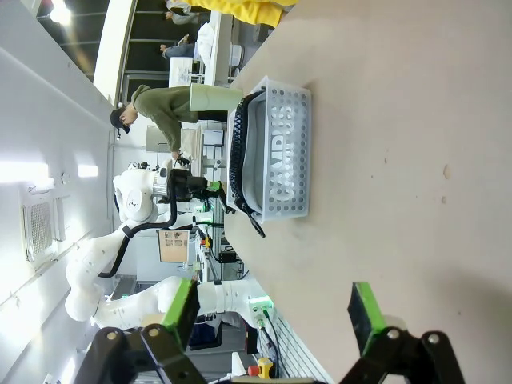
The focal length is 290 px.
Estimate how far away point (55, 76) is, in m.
2.363
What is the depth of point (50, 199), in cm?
251.9
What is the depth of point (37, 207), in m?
2.230
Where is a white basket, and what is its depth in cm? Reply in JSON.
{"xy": [278, 151], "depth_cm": 42.6}
